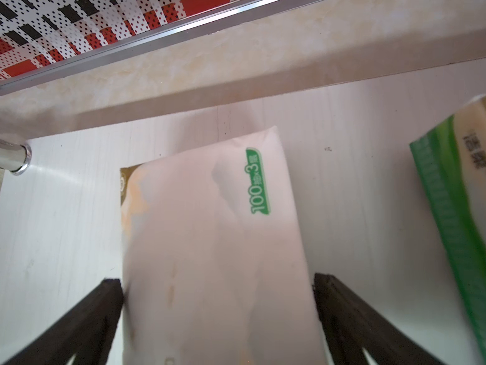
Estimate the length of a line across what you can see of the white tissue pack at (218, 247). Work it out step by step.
Physical size ≈ 7.7 cm
Opposite edges: (123, 250), (302, 245)
Size in pixels = √((302 − 123)² + (250 − 245)²) = 179 px
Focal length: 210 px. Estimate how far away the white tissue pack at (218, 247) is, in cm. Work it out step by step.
Depth = focal length × physical size ÷ size in pixels = 210 × 7.7 ÷ 179 = 9.0 cm
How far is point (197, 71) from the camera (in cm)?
26.3
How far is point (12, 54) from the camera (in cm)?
36.5
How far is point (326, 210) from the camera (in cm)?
12.8
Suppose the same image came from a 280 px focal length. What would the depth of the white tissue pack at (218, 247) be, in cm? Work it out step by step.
Depth = focal length × physical size ÷ size in pixels = 280 × 7.7 ÷ 179 = 12.0 cm
